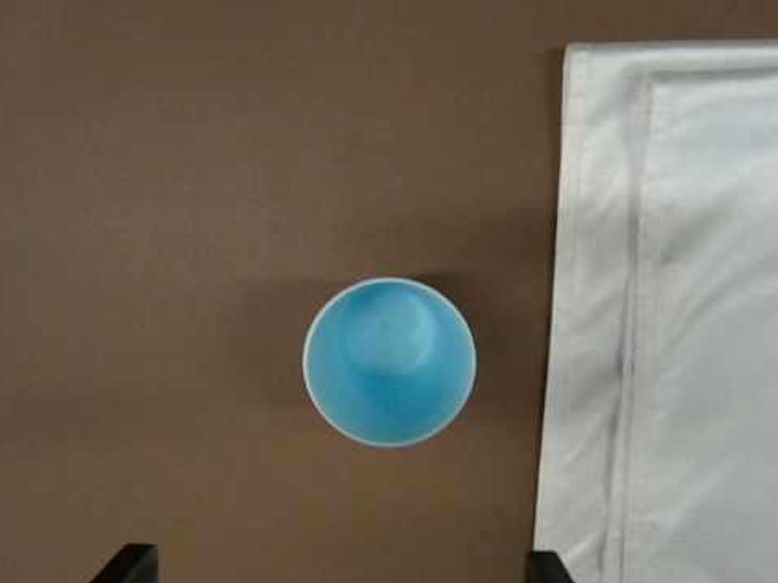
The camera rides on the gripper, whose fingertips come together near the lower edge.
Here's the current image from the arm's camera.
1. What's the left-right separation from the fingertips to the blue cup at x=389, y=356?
0.014m to the right.
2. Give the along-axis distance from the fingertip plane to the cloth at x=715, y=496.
~0.203m.
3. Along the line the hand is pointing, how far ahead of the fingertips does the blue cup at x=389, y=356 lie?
~0.199m.
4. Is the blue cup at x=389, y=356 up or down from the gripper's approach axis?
Up.
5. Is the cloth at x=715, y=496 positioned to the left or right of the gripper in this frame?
Right.
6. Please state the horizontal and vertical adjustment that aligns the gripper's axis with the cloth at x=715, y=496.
0.209m to the right; 0.047m down.
